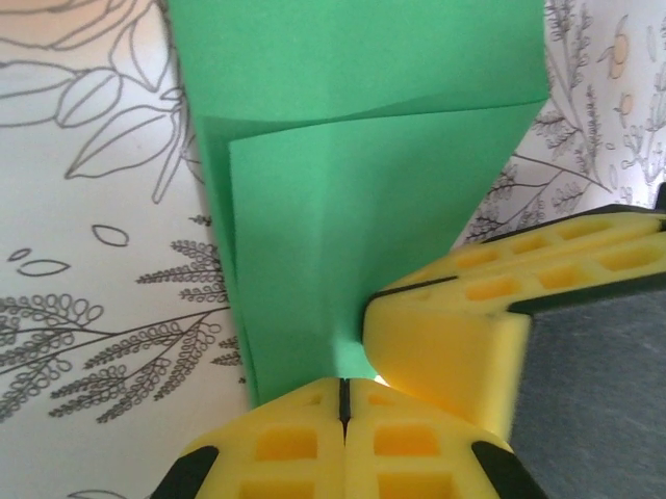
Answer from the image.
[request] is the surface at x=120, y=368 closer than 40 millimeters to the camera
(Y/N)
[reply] N
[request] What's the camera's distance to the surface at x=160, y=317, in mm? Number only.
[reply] 72
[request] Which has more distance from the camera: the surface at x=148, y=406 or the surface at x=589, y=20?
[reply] surface at x=589, y=20
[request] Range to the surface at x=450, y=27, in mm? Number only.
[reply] 91
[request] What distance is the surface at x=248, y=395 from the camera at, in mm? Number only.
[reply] 86
